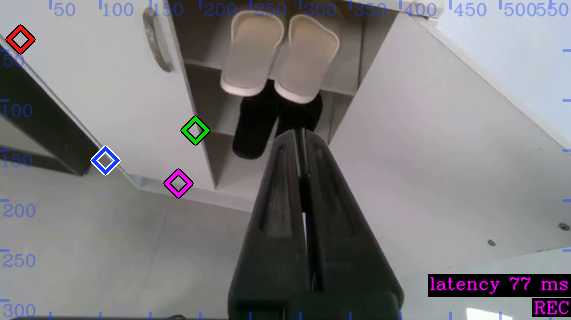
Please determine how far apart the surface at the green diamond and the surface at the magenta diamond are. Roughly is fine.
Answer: approx. 326 millimeters
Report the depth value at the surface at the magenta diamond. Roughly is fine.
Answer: approx. 899 millimeters
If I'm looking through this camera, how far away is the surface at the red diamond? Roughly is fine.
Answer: approx. 484 millimeters
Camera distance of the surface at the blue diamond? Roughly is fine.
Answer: approx. 966 millimeters
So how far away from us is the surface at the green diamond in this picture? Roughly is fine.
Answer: approx. 628 millimeters
